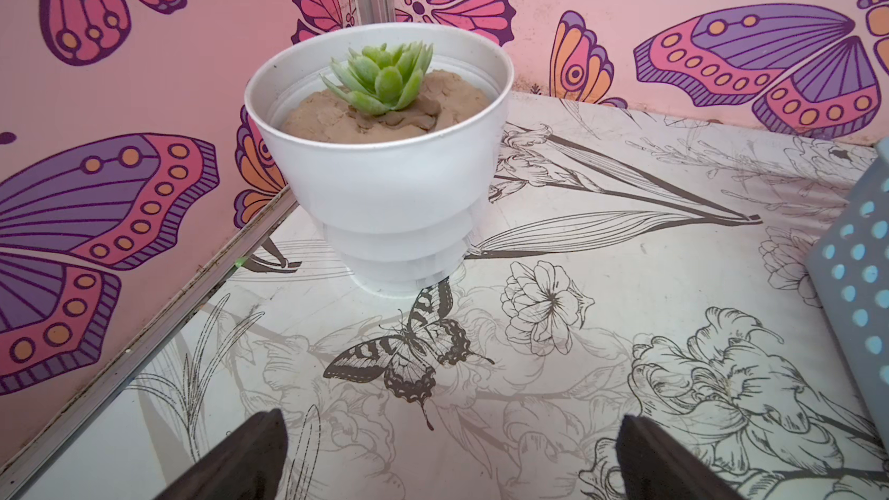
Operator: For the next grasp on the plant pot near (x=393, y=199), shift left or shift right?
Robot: left
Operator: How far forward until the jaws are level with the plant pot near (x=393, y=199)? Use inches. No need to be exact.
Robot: 3
